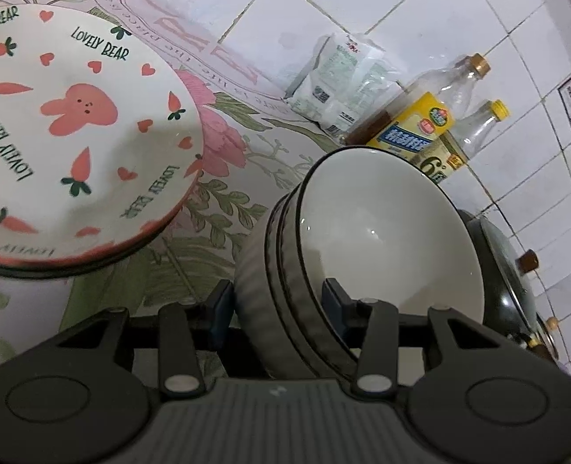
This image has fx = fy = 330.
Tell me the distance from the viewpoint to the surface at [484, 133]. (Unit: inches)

Somewhere near 17.4 in.

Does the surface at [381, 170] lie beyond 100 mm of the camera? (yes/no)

yes

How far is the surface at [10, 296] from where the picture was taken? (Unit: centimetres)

Close to 11.0 cm.

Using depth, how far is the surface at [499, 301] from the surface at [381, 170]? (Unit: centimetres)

Somewhere around 38.9 cm.

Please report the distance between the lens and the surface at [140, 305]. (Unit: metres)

Close to 0.158 m.

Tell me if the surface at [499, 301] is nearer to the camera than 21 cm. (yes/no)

no

